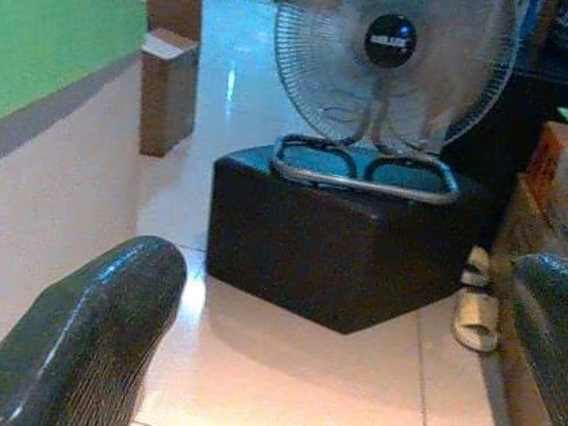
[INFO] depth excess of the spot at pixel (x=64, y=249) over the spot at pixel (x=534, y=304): 47.1 cm
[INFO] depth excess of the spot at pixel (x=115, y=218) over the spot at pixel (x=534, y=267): 58.9 cm
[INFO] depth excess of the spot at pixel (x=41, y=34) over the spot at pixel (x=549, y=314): 34.0 cm
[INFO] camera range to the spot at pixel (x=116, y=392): 7.8 cm
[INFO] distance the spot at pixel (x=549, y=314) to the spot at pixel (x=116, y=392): 6.9 cm
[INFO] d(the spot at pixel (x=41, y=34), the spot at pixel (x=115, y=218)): 29.6 cm
